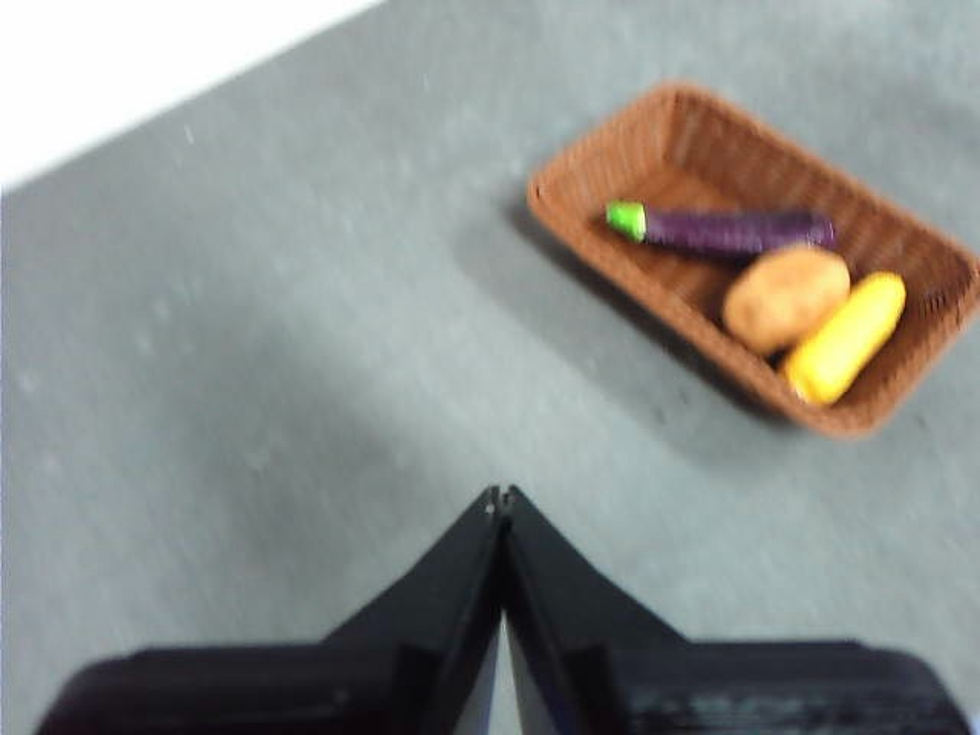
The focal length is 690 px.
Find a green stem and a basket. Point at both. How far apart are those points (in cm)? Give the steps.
Green stem: pixel (627, 219), depth ≈ 55.4 cm
Basket: pixel (858, 401), depth ≈ 45.6 cm
Offset in the image plane ≈ 19.3 cm
Depth offset = 55.4 − 45.6 = 9.8 cm
Straight-line distance = √(offset in the image plane² + depth offset²) = √(19.3² + 9.8²) = 21.6 cm
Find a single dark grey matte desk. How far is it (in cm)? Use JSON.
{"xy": [308, 352], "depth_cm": 52.8}
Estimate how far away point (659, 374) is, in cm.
51.2
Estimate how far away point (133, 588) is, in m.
0.441
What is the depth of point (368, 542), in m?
0.455
